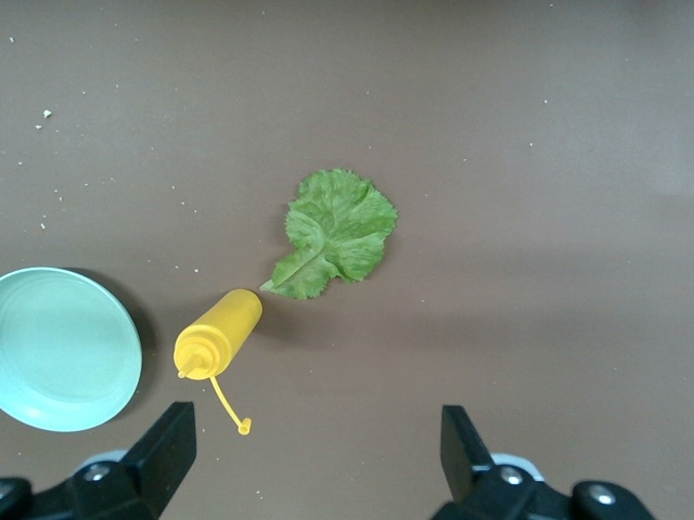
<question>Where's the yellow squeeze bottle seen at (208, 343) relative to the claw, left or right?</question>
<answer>left</answer>
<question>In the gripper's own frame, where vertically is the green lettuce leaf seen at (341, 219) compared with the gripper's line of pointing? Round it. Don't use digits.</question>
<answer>seven centimetres up</answer>
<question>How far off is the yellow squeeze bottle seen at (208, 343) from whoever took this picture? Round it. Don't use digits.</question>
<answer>thirty-four centimetres</answer>
